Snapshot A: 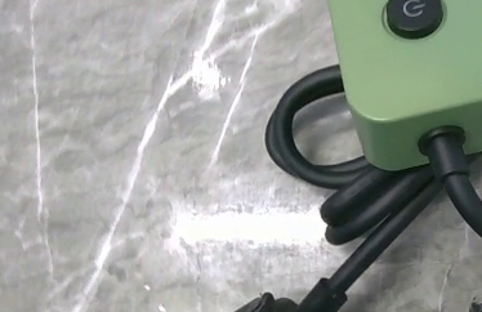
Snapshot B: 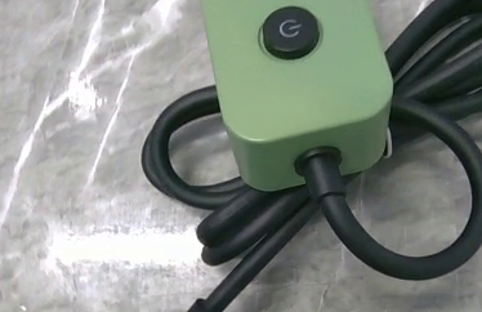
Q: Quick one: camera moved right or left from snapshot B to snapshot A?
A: left
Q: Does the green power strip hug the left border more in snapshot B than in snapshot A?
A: yes
